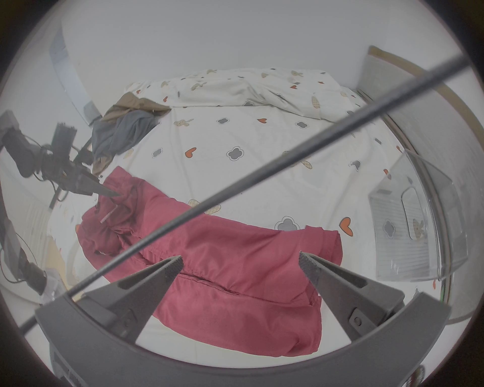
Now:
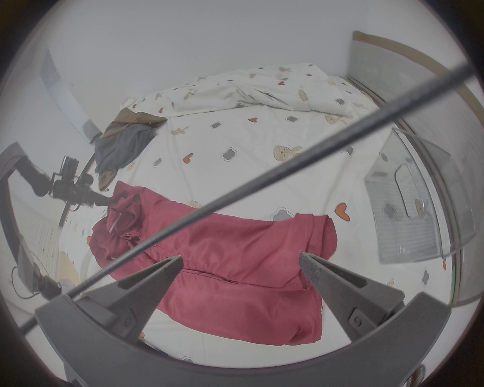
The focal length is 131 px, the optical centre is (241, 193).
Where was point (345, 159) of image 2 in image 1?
[353, 173]
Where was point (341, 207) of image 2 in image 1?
[346, 222]
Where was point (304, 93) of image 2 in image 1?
[316, 100]
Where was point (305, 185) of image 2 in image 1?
[312, 195]
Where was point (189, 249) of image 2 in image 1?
[186, 252]
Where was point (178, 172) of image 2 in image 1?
[178, 166]
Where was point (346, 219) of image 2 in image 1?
[349, 233]
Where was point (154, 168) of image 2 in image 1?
[153, 159]
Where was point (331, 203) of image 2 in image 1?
[336, 217]
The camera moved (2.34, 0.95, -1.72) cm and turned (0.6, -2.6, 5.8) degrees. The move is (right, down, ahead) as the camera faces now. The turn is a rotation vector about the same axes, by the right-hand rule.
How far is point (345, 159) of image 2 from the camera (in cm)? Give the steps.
Match in image 1: (353, 173)
Lens distortion: too large to triangulate
Estimated depth: about 28.1 cm
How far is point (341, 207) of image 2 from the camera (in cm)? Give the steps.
Match in image 1: (346, 222)
Lens distortion: too large to triangulate
Estimated depth: about 23.1 cm
